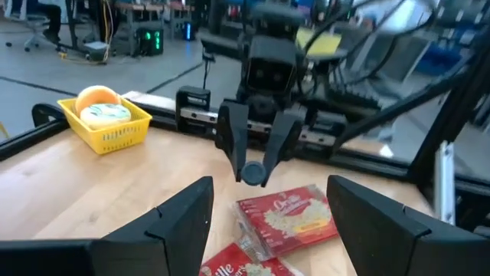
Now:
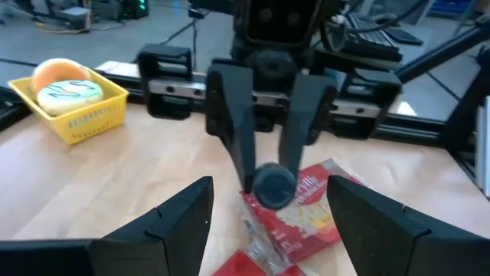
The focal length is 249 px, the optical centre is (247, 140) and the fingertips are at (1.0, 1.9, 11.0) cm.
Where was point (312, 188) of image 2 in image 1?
[296, 204]
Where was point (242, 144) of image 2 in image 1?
[238, 152]
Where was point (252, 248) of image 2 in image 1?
[243, 242]
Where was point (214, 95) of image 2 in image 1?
[223, 120]
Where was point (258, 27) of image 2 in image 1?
[255, 80]
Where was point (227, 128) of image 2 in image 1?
[230, 142]
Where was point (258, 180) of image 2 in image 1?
[243, 168]
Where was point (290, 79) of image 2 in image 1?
[273, 115]
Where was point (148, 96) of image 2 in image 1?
[178, 118]
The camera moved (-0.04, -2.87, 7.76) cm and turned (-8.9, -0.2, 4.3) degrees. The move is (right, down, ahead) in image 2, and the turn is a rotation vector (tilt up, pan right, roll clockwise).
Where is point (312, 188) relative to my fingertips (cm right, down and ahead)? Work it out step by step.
In image 1: (296, 204)
Lens distortion: small
With the camera's turn undone = (296, 204) rotated by (8.9, 0.2, -4.3) degrees = (299, 160)
Shift in y = 160 − 188 = -28 px
Pixels from centre = 160 − 140 = 20 px
Depth = (focal length × move down − pixels from centre × move ahead) / shift = (249 × (-2.87) − 20 × 7.76) / (-28) = (-714.63 − 155.2) / (-28) = -869.83 / (-28) = 31.1 cm
Right of the camera = (x − centre x) × depth / focal length = (312 − 247) × 31.1 / 249 = 8.1 cm
Down from the camera = (y − centre y) × depth / focal length = (188 − 140) × 31.1 / 249 = 6.0 cm
Offset = (right, down, depth) − fingertips = (8.1, 6.0, 31.1) − (1.0, 1.9, 11.0) = (7.1, 4.1, 20.1) cm
Would the fingertips close on that exact spot? no
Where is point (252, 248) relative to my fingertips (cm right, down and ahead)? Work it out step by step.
In image 1: (243, 242)
Lens distortion: small
With the camera's turn undone = (243, 242) rotated by (8.9, 0.2, -4.3) degrees = (250, 199)
Shift in y = 199 − 248 = -49 px
Pixels from centre = 199 − 140 = 59 px
Depth = (focal length × move down − pixels from centre × move ahead) / shift = (249 × (-2.87) − 59 × 7.76) / (-49) = (-714.63 − 457.84) / (-49) = -1172.47 / (-49) = 23.9 cm
Right of the camera = (x − centre x) × depth / focal length = (252 − 247) × 23.9 / 249 = 0.5 cm
Down from the camera = (y − centre y) × depth / focal length = (248 − 140) × 23.9 / 249 = 10.4 cm
Offset = (right, down, depth) − fingertips = (0.5, 10.4, 23.9) − (1.0, 1.9, 11.0) = (-0.5, 8.5, 12.9) cm
Would the fingertips close on that exact spot? no
